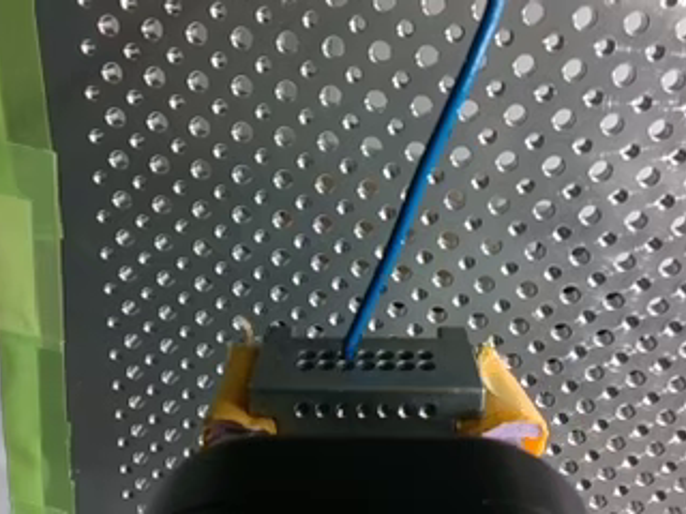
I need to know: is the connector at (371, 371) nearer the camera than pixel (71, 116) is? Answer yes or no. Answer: yes
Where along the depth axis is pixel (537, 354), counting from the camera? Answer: 31.9 centimeters
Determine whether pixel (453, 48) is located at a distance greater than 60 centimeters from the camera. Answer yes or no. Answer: no
